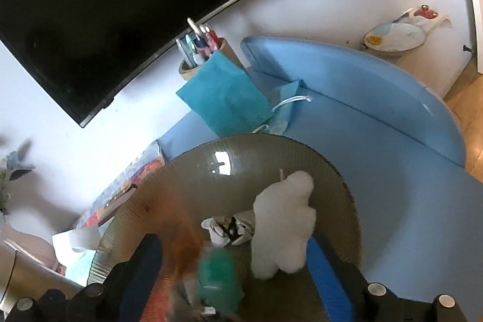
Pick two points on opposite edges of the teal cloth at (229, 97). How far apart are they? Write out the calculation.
True size: about 9.5 cm
Opposite edges: (205, 122), (249, 78)
Apparent size = sqrt((249 - 205)^2 + (122 - 78)^2) = 62 px
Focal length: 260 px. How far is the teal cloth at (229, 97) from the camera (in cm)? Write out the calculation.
Depth = focal length * true size / apparent size = 260 * 9.5 / 62 = 39.8 cm
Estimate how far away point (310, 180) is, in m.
0.220
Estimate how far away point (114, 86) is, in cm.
37.8
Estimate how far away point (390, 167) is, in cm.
24.3
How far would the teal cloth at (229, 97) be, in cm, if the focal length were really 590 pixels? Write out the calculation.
Depth = focal length * true size / apparent size = 590 * 9.5 / 62 = 90.4 cm
